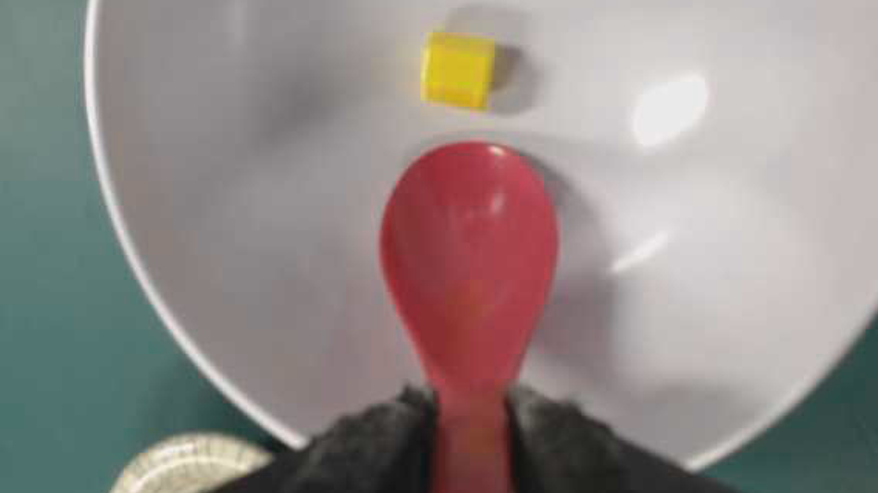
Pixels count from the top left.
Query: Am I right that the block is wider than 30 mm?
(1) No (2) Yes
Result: 1
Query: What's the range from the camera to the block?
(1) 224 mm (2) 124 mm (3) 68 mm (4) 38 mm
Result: 1
